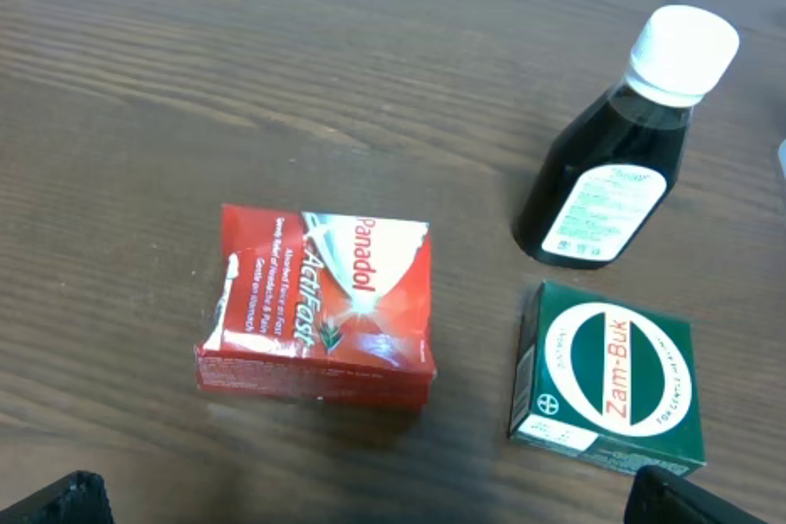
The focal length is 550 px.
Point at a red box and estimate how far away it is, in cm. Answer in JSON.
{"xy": [318, 307], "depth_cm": 19.7}
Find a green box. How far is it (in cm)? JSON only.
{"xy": [608, 378], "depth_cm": 20.0}
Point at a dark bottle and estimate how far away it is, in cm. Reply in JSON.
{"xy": [618, 152], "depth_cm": 20.6}
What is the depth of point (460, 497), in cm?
19.7
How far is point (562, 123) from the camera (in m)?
0.33
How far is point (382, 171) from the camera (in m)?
0.29
